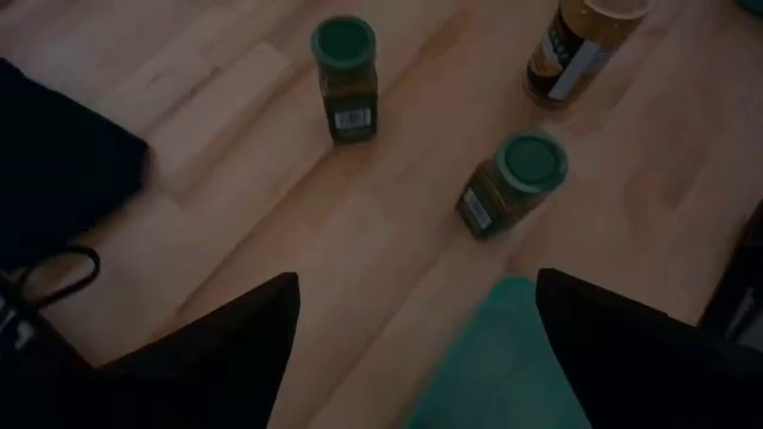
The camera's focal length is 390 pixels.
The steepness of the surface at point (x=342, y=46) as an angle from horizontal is 3°.
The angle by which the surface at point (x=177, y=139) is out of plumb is 90°.
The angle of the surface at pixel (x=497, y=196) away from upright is 3°.
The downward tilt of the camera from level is 73°.
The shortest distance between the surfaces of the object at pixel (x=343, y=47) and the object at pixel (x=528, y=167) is 93 mm.
